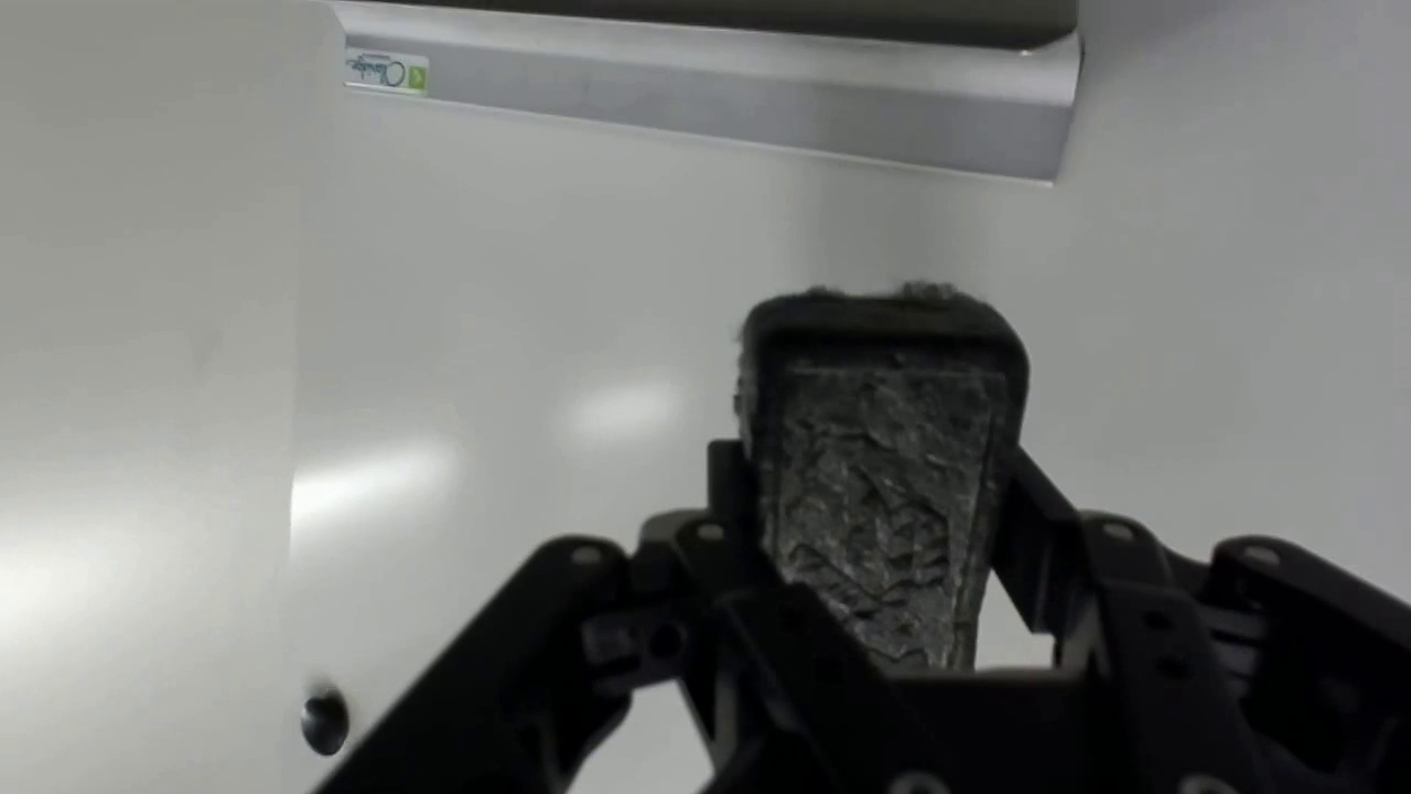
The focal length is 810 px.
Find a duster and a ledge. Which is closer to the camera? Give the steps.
Duster: at (882, 441), depth ≈ 14.0 cm
Ledge: at (707, 94), depth ≈ 28.6 cm
Depths: 14.0 < 28.6
Closer to the camera: duster
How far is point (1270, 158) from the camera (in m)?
0.220
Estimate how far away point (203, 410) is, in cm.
43.2
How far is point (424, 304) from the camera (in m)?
0.357
